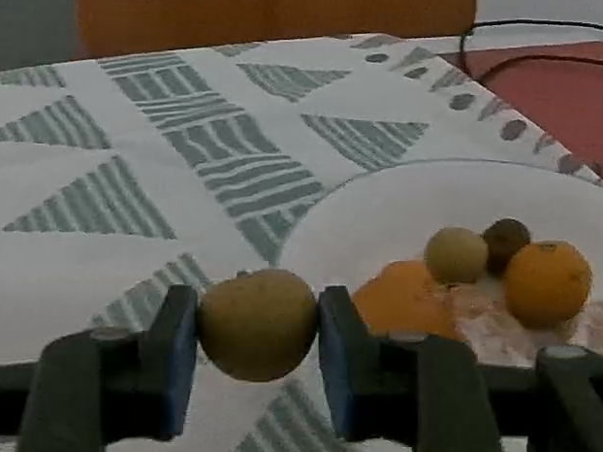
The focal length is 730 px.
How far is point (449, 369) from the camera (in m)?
0.094
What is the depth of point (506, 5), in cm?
111.4
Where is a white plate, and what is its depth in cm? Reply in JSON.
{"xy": [378, 218], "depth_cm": 30.6}
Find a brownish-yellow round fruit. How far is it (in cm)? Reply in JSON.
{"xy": [255, 318], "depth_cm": 13.4}
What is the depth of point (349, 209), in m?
0.301
